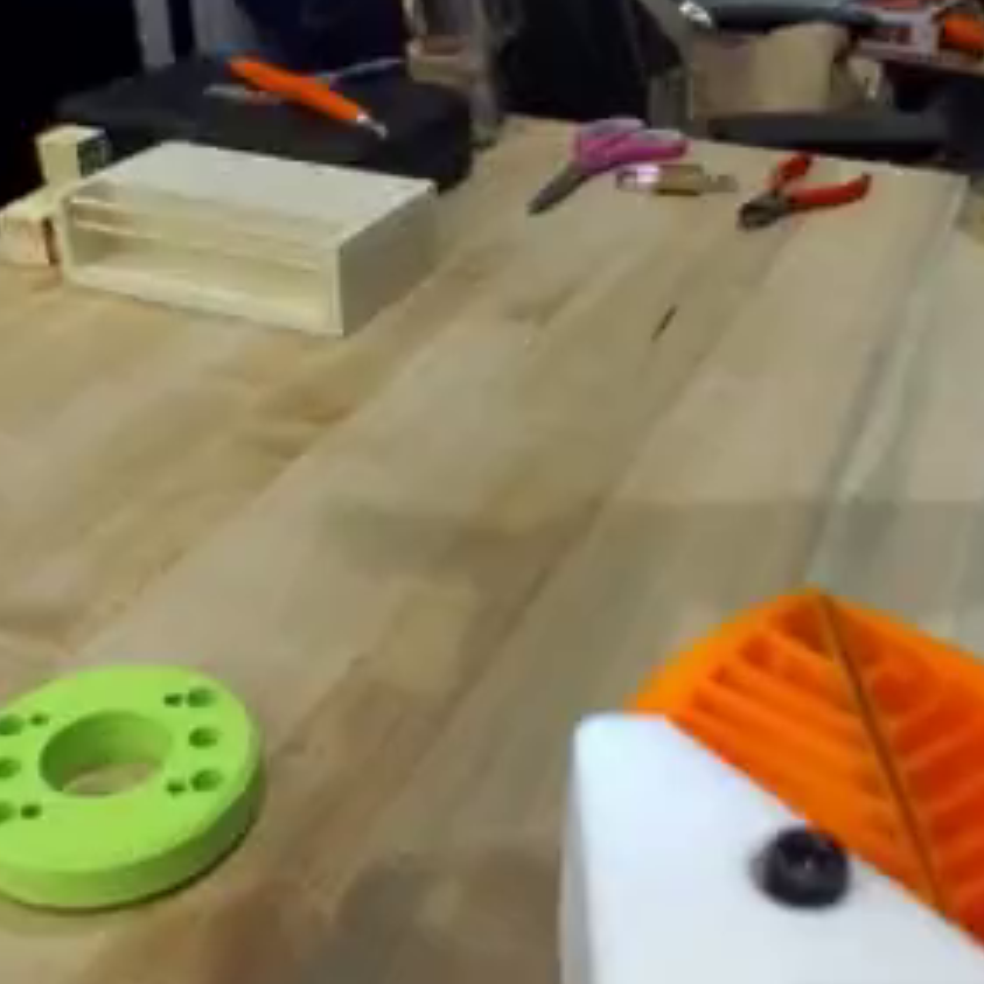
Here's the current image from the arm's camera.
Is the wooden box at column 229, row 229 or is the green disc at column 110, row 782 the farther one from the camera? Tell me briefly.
The wooden box, I'd say.
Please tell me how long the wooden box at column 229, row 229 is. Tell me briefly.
Probably 21.0 centimetres.
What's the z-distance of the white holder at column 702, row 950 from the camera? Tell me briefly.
Approximately 10.4 centimetres.
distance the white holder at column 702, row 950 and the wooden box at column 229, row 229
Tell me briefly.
Close to 63.6 centimetres.
